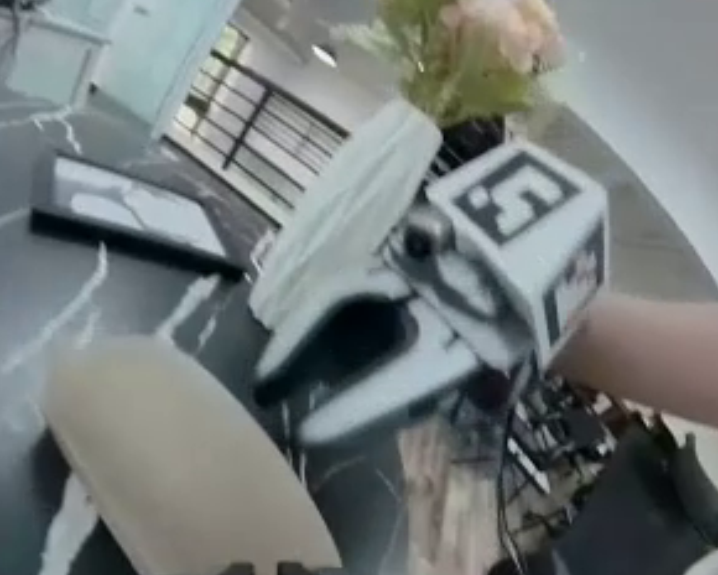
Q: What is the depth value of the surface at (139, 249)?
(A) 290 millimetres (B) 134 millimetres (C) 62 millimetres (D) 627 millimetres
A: A
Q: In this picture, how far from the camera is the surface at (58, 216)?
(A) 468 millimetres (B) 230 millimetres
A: B
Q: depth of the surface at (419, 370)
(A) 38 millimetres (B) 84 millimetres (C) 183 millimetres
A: C
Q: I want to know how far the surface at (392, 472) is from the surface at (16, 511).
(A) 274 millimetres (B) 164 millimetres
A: A
